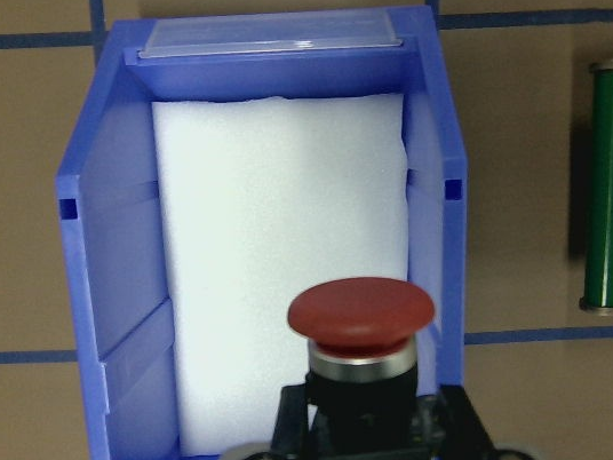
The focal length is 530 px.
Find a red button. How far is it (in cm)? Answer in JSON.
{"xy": [360, 316], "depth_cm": 13.8}
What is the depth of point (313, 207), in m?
0.37
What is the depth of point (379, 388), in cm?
13.5
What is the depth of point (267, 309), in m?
0.38
